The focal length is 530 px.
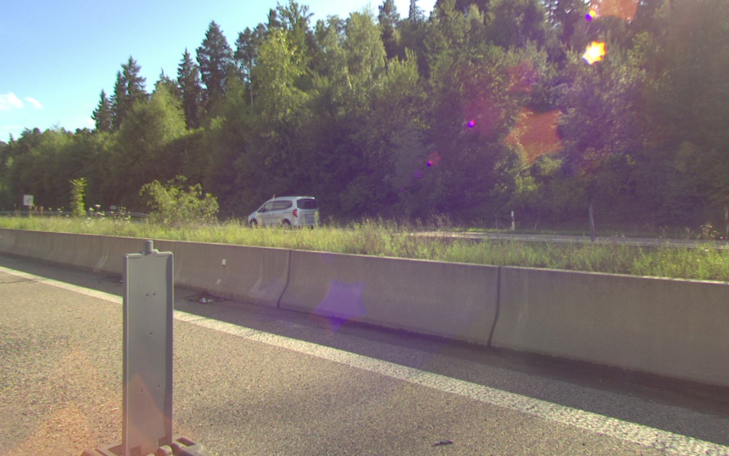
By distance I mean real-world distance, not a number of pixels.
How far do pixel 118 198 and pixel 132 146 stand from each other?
46.4 feet

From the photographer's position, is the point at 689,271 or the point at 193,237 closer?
the point at 689,271

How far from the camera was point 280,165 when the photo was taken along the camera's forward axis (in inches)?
1749

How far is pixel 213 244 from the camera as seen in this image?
30.8 ft

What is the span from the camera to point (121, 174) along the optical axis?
194 feet

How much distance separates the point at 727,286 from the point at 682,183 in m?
22.3

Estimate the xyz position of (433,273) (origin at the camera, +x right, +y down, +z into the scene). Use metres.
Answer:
(0.80, 0.51, 6.07)

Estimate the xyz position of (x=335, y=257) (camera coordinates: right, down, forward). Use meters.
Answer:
(-0.39, 0.39, 7.23)

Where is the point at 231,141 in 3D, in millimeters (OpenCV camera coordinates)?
(-12336, -7860, 49378)

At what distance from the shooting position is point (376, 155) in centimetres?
3864

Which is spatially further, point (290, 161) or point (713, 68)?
point (290, 161)

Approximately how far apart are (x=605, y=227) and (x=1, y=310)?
23.9 m

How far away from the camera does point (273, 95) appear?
137 ft

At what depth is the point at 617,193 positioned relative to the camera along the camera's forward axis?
25.7 metres

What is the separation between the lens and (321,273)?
7.39 metres

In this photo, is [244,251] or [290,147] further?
[290,147]

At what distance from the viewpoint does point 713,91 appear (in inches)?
908

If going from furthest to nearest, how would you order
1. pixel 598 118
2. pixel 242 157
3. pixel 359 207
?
pixel 242 157 → pixel 359 207 → pixel 598 118

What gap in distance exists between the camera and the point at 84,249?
526 inches

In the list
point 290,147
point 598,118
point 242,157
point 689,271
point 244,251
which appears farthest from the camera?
point 242,157

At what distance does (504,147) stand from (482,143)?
5.61m

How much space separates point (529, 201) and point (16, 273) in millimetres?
23045

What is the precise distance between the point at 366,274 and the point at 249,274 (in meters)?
2.57
